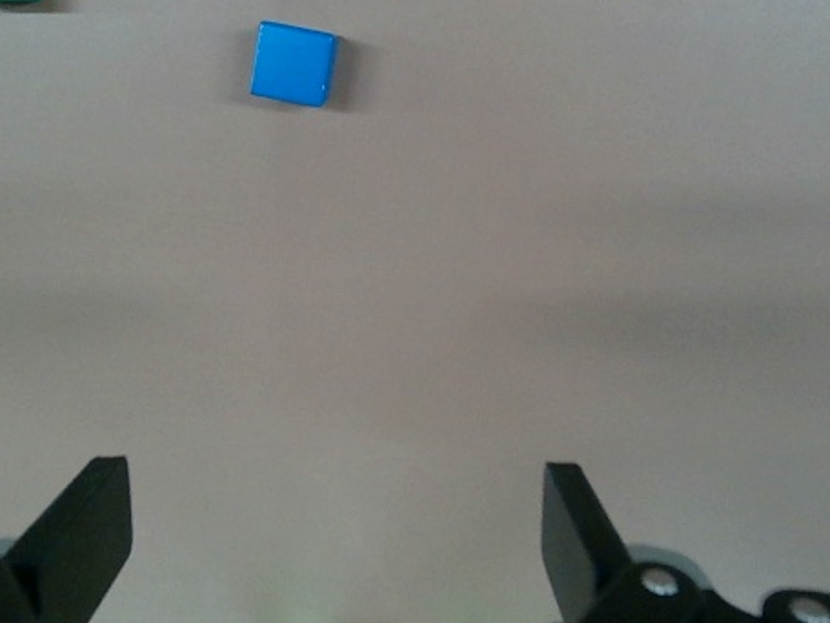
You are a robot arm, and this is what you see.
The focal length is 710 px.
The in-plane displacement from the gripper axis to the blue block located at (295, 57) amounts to 5 centimetres left and 13 centimetres up.
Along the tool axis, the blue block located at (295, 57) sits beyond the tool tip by 32 centimetres.
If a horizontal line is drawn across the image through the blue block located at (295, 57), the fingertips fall below it.
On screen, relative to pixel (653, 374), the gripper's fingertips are lower.
